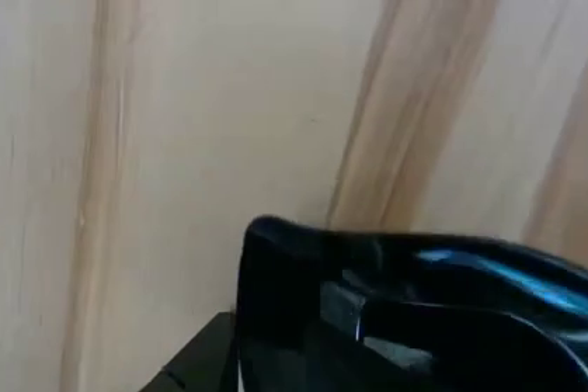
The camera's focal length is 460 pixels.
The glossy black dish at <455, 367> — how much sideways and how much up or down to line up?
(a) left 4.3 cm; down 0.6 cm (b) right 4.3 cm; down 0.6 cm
b

